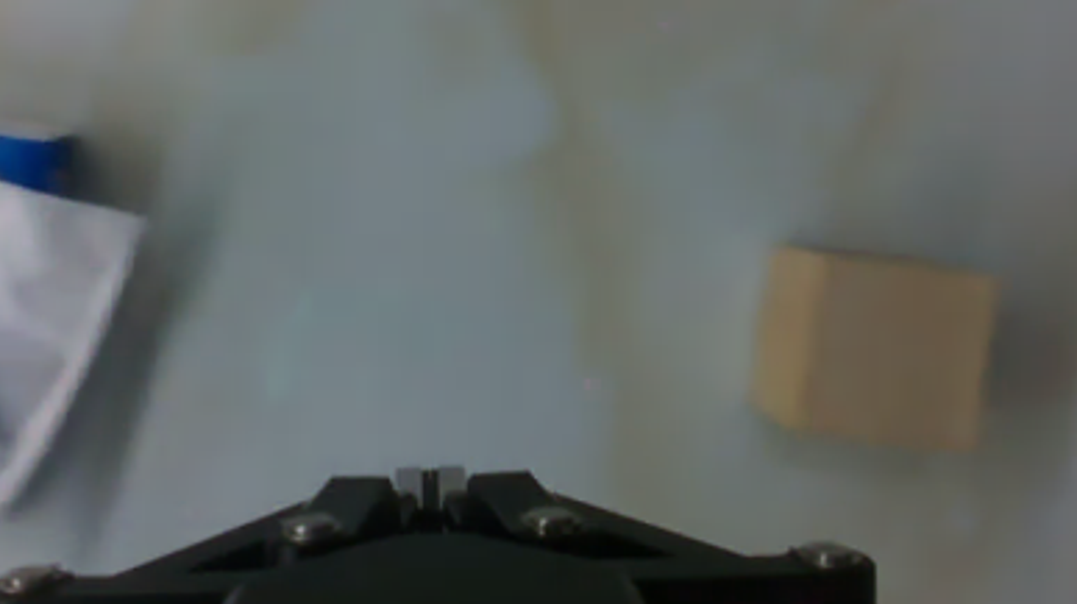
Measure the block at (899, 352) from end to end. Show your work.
True size ≈ 7.7 cm
Edges: (759, 332), (987, 365)
Size in pixels = √((987 − 759)² + (365 − 332)²) = 230 px
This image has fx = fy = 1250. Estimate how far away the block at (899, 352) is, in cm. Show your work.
Distance = focal length × true size ÷ size in pixels = 1250 × 7.7 ÷ 230 = 41.8 cm
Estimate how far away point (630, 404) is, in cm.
46.8
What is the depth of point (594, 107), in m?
0.47
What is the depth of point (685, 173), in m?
0.47
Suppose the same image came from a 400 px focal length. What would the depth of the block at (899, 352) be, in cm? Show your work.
Distance = focal length × true size ÷ size in pixels = 400 × 7.7 ÷ 230 = 13.4 cm
